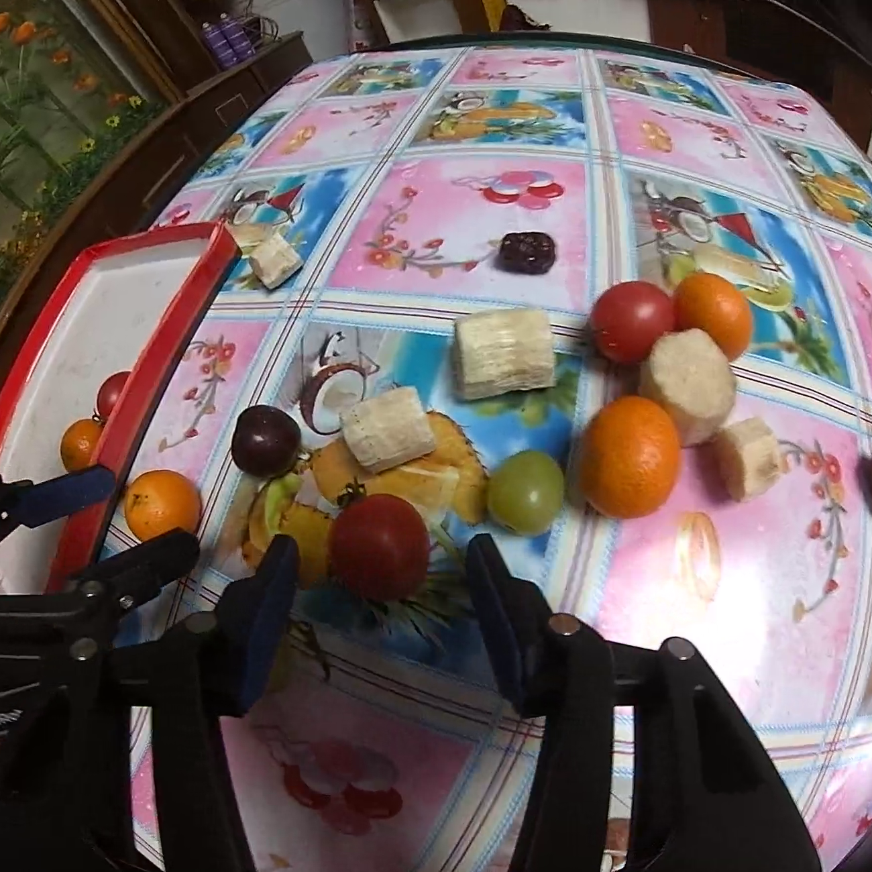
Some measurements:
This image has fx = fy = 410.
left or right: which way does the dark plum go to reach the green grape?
Right.
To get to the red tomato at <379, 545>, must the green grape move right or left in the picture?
Left.
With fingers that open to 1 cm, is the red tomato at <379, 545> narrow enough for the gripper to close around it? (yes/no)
No.
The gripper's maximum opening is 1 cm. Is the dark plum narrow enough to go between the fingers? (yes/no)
No.
